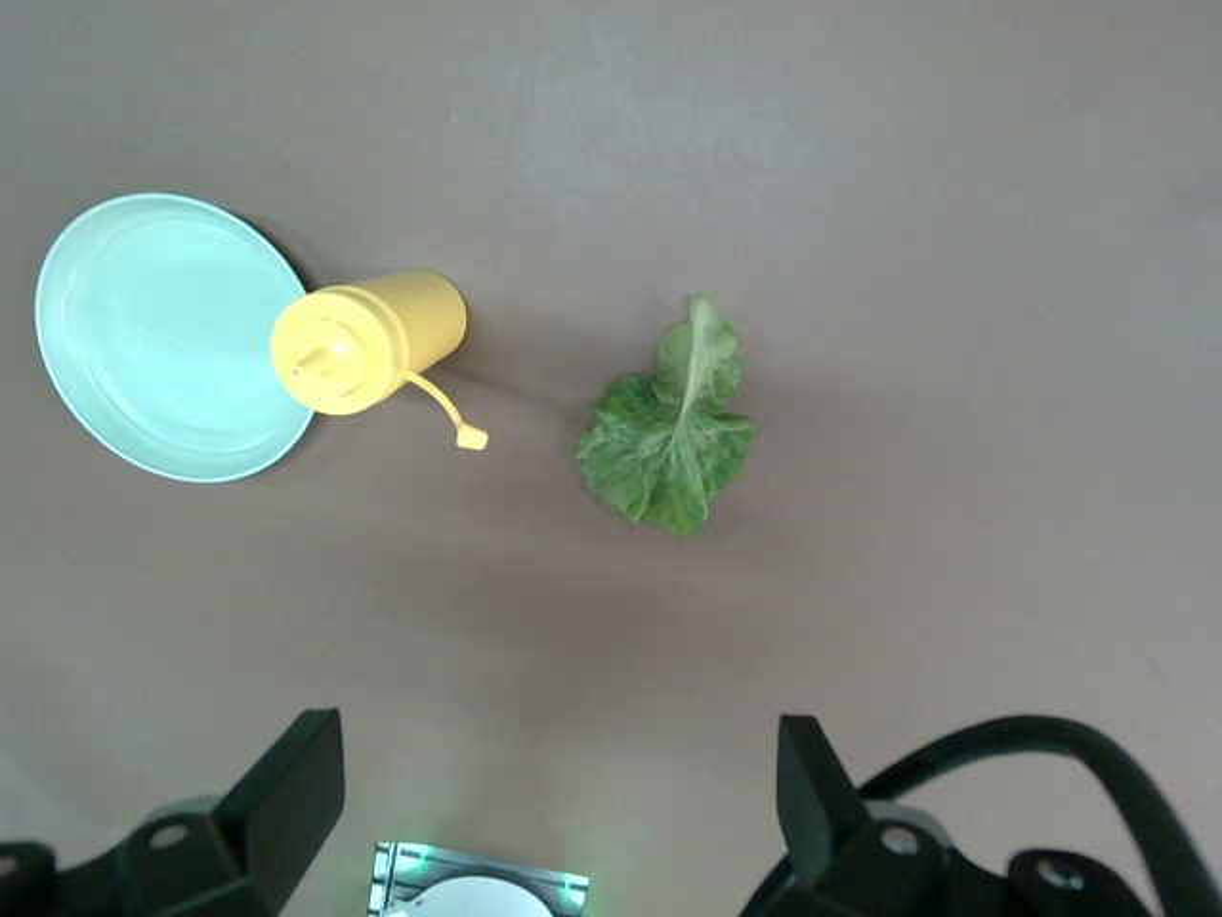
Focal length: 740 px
A gripper closing on the lettuce leaf at pixel 669,430 needs an opening of about 10.6cm.
The distance from the camera to the mint-green plate at pixel 163,335 comes out to 52.5cm.
The direct distance between the lettuce leaf at pixel 669,430 and the yellow squeeze bottle at pixel 361,342 works out to 23.1cm.
The physical length of the lettuce leaf at pixel 669,430 comes to roughly 15.4cm.
The yellow squeeze bottle at pixel 361,342 is at a depth of 35.8cm.
